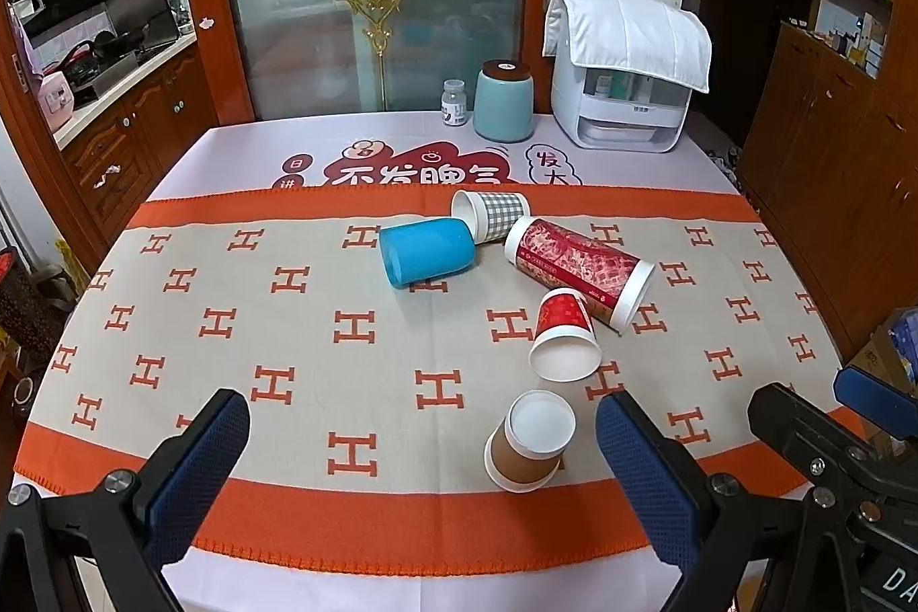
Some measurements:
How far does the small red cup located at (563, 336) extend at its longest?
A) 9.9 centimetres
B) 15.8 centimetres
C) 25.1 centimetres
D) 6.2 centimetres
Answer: A) 9.9 centimetres
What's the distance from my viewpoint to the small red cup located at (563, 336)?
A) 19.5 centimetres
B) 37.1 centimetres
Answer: B) 37.1 centimetres
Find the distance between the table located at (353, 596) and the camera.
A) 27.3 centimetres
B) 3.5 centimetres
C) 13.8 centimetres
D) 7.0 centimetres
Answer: A) 27.3 centimetres
